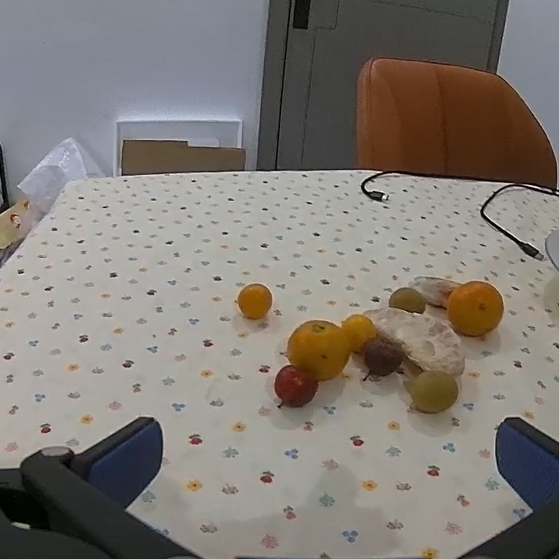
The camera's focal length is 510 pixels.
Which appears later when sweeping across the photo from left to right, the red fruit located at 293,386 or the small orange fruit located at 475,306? the small orange fruit
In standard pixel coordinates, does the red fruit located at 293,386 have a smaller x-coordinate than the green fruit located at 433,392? yes
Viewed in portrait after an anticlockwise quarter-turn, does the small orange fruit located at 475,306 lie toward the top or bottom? top
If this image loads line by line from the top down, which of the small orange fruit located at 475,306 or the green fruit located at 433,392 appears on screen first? the small orange fruit
